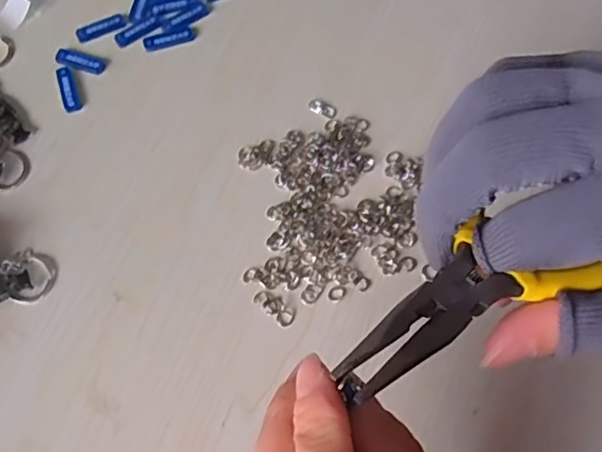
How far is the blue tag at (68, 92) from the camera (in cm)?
32.9
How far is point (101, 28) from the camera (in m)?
0.339
